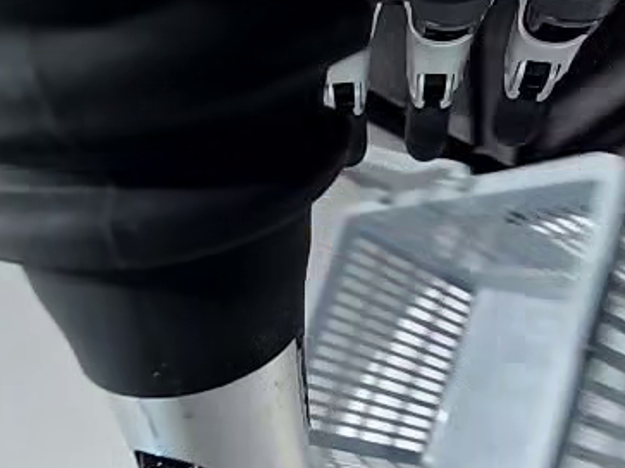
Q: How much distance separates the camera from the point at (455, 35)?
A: around 15.9cm
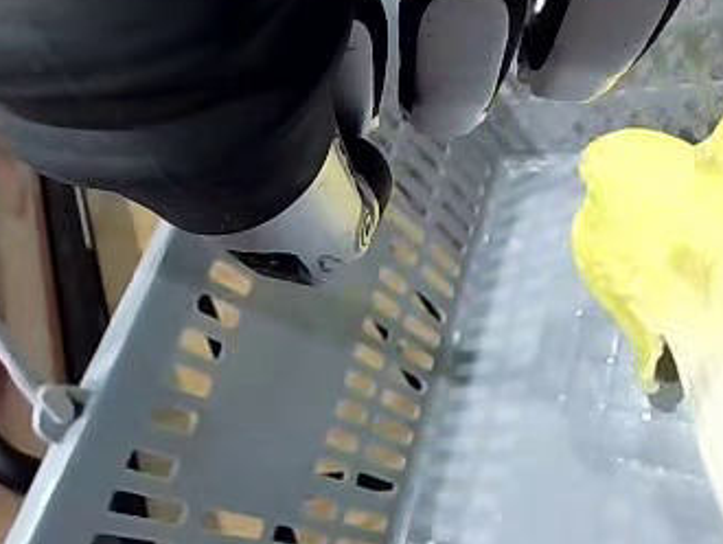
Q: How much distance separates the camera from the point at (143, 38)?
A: around 5.5cm
